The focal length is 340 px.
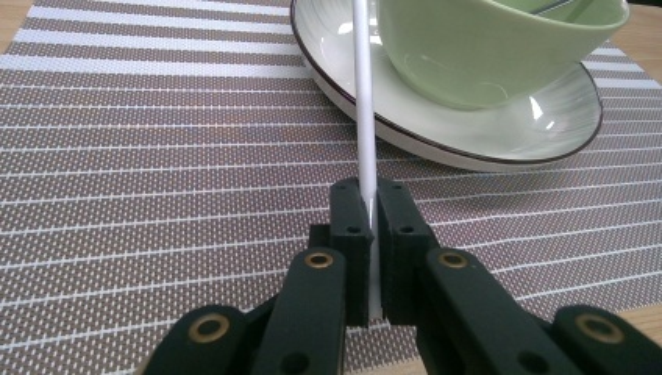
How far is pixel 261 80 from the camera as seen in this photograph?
18.8 centimetres

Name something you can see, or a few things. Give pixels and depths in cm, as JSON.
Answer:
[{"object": "saucer", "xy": [437, 132], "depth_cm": 18.0}, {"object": "striped mat", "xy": [158, 157], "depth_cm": 14.6}]

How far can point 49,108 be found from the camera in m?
0.150

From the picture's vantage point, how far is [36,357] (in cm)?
10.0

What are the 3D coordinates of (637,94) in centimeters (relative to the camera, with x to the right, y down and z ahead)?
(24.1, -7.3, 26.5)

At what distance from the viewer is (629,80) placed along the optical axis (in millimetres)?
276

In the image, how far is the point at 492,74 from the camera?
0.504ft

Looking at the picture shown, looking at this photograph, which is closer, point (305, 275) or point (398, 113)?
point (305, 275)

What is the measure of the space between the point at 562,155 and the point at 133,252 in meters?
0.181

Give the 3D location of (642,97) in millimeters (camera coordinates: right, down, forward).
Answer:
(243, -70, 263)

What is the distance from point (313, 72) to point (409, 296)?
4.49 inches

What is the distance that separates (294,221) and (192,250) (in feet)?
0.133

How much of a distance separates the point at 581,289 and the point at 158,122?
0.206m

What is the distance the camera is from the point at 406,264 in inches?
3.05

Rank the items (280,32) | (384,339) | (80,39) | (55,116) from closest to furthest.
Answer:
(384,339) → (55,116) → (80,39) → (280,32)

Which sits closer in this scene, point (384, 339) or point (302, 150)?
point (384, 339)

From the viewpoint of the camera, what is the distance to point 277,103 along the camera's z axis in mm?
179

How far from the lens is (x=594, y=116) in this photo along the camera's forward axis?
179 millimetres
